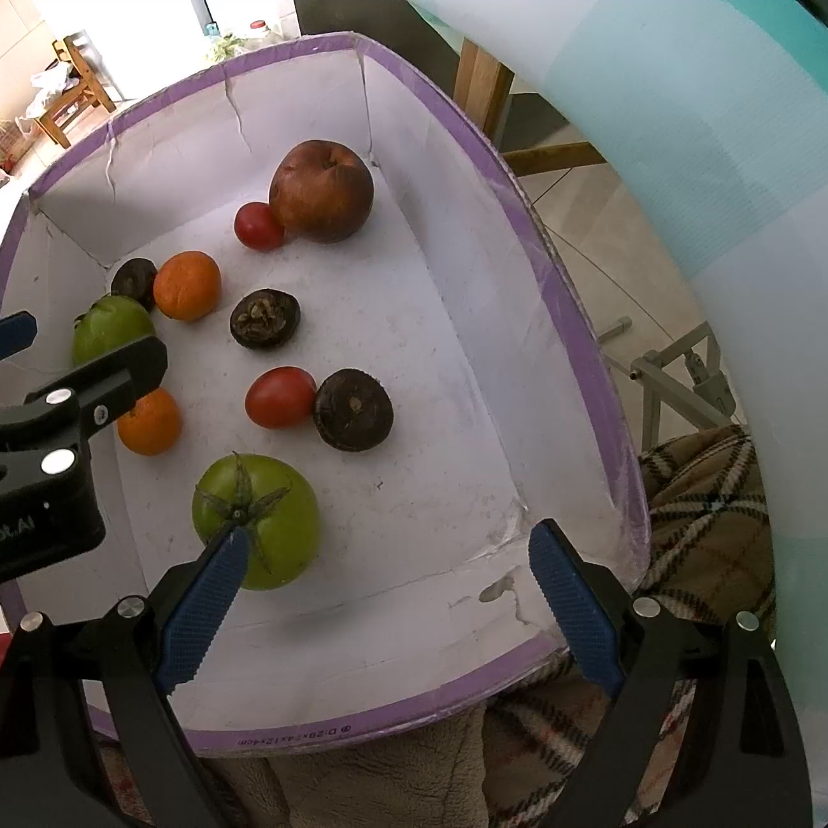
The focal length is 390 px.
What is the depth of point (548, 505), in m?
0.16
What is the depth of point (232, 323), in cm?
21.0
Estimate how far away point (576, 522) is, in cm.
13.2
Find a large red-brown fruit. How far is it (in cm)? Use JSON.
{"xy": [322, 188], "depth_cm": 18.3}
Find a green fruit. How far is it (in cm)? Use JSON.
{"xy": [258, 493], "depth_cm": 15.9}
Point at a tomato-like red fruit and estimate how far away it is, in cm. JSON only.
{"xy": [279, 398], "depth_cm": 19.0}
